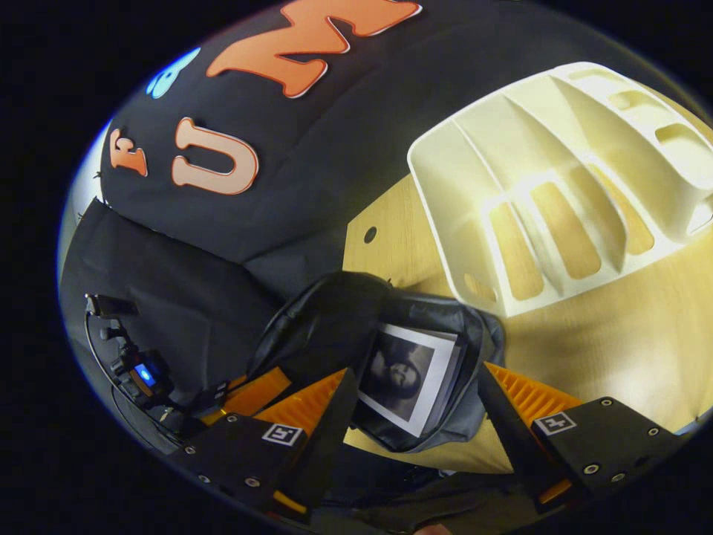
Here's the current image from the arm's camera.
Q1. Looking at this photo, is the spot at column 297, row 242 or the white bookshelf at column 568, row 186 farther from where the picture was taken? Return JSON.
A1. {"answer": "spot at column 297, row 242"}

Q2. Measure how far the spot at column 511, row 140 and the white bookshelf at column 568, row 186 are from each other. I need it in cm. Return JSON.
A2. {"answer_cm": 11.7}

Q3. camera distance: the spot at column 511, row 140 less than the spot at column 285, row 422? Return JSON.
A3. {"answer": false}

